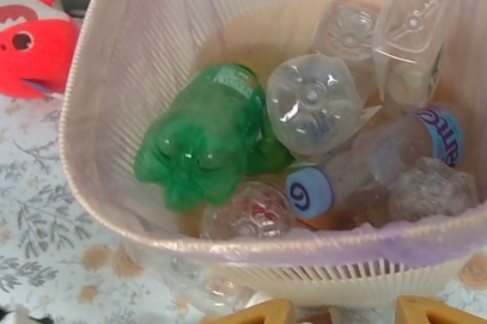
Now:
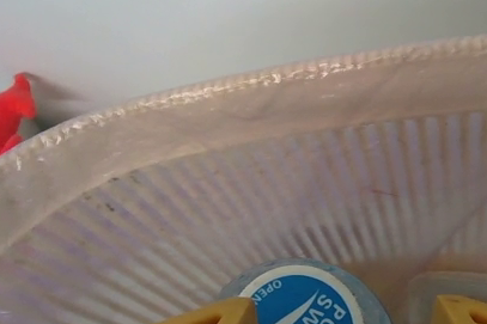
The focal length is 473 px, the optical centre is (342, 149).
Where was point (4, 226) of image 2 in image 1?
out of view
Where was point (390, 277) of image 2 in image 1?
[327, 2]
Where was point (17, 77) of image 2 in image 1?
out of view
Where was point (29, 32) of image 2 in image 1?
out of view
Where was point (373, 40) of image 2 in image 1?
out of view
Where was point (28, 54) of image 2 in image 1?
out of view
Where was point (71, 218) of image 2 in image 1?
out of view
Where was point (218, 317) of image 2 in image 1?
on the gripper
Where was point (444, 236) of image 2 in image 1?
out of view
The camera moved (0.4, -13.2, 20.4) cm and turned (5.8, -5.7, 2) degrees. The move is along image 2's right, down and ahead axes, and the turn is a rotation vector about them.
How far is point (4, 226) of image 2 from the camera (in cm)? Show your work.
Match in image 1: out of view, so can't triangulate
Depth by eye ≈ 11.8 cm
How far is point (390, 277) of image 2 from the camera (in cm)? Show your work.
Match in image 1: (327, 2)
Lens distortion: small
With the camera's turn undone = (327, 2) rotated by (-5.8, 5.7, -2) degrees = (370, 53)
Parallax in y = 53 − 277 = -224 px
Pixels from centre = 53 − 149 = -96 px
Depth = (focal length × move down − pixels from centre × move ahead) / parallax = (473 × (-13.2) − (-96) × 20.4) / (-224) = (-6243.6 − (-1958.4)) / (-224) = -4285.2 / (-224) = 19.1 cm
